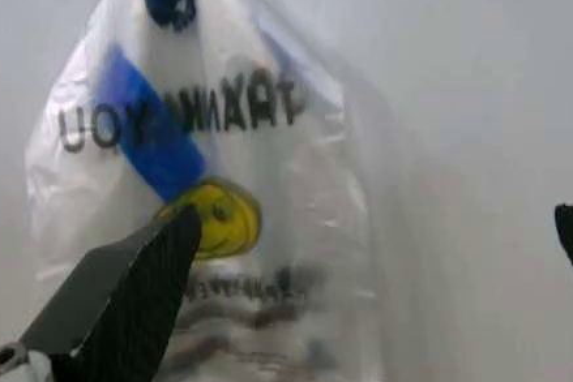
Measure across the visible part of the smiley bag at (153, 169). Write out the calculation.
Actual size: about 29.1 cm
Edge pixels: (27, 184), (350, 148)
Size in pixels = sqrt((350 - 27)^2 + (184 - 148)^2) = 325 px
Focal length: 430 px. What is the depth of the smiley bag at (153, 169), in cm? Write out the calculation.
Depth = focal length * actual size / size in pixels = 430 * 29.1 / 325 = 38.5 cm
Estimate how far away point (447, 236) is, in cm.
42.2
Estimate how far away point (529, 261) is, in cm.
42.0
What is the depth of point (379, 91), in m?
0.396
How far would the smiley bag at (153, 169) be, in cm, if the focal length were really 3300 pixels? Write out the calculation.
Depth = focal length * actual size / size in pixels = 3300 * 29.1 / 325 = 295.5 cm
